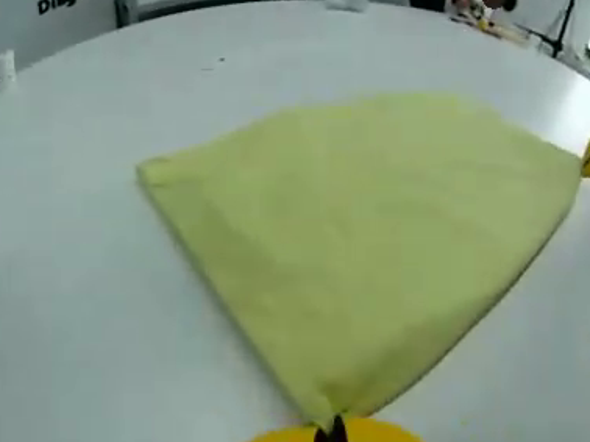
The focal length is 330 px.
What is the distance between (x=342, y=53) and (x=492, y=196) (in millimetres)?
346

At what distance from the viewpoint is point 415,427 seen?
0.372 ft

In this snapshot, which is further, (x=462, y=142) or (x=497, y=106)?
(x=497, y=106)

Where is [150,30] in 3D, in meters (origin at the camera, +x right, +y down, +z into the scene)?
(-0.347, -0.455, 0.634)

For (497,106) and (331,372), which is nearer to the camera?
(331,372)

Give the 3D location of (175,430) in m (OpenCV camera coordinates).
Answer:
(-0.052, 0.083, 0.111)

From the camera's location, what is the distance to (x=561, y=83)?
28.10 inches

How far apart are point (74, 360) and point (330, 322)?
0.13 meters

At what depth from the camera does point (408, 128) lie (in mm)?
284

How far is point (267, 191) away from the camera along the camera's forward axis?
0.677 ft

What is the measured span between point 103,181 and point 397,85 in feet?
1.12

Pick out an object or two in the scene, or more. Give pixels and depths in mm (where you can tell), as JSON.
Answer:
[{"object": "white table", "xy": [46, 347]}, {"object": "yellow-green garment", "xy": [367, 238], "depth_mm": 183}]

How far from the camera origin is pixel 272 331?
0.14 m

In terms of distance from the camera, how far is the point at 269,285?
6.29 inches

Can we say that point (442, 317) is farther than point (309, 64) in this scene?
No

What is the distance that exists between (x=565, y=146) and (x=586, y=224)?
0.647 ft

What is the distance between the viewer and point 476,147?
274mm

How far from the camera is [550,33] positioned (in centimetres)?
144.4
